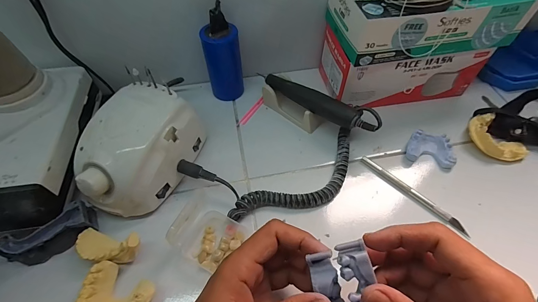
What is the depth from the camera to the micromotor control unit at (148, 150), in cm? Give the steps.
Edge pixels: (175, 91), (93, 205)
True span across the view ≈ 15.9 cm
Span in the image = √((175 - 93)² + (205 - 91)²) = 140 px
Focal length ≈ 280 px
Distance from the camera = focal length × true span / span in the image = 280 × 15.9 / 140 = 31.8 cm
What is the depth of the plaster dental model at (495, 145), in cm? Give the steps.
Edge pixels: (474, 116), (516, 161)
True span across the view ≈ 8.0 cm
Span in the image = √((516 - 474)² + (161 - 116)²) = 62 px
Distance from the camera = focal length × true span / span in the image = 280 × 8.0 / 62 = 36.1 cm
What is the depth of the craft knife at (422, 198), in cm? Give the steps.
Edge pixels: (361, 157), (468, 233)
True span across the view ≈ 15.4 cm
Span in the image = √((468 - 361)² + (233 - 157)²) = 131 px
Distance from the camera = focal length × true span / span in the image = 280 × 15.4 / 131 = 32.9 cm
